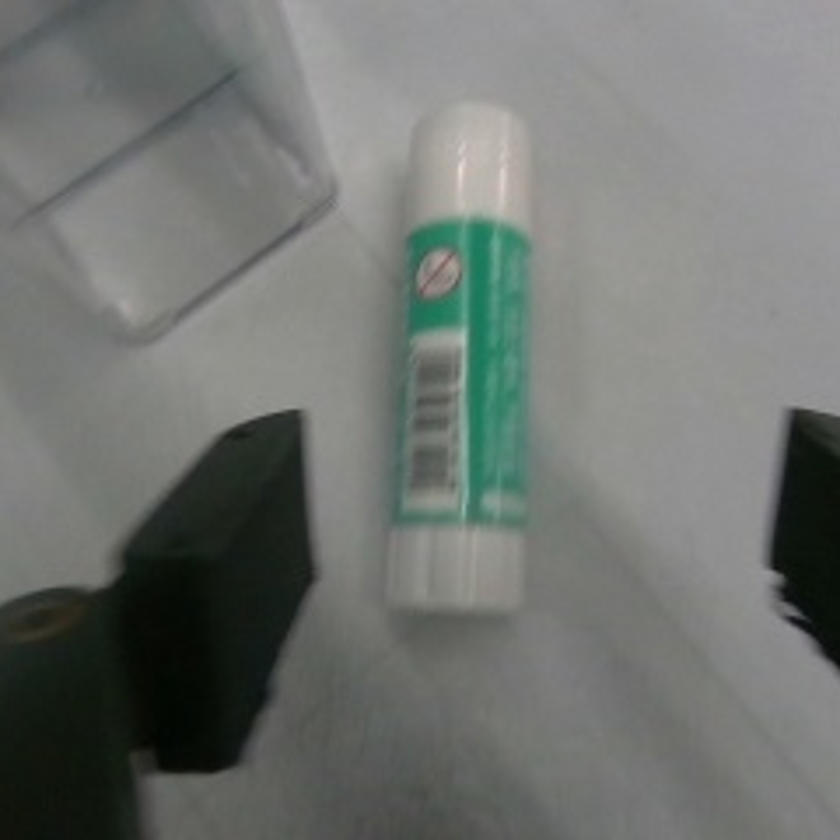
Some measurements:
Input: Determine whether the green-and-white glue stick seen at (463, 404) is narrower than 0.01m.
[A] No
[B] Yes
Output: A
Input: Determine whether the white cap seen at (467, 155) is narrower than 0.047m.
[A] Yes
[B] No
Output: A
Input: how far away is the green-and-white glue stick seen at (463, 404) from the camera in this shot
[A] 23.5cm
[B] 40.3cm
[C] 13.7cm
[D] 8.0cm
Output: C
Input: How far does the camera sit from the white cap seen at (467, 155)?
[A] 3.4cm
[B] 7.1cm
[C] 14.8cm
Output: C
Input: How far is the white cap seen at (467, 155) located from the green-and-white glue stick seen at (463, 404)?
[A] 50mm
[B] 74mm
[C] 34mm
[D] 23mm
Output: A
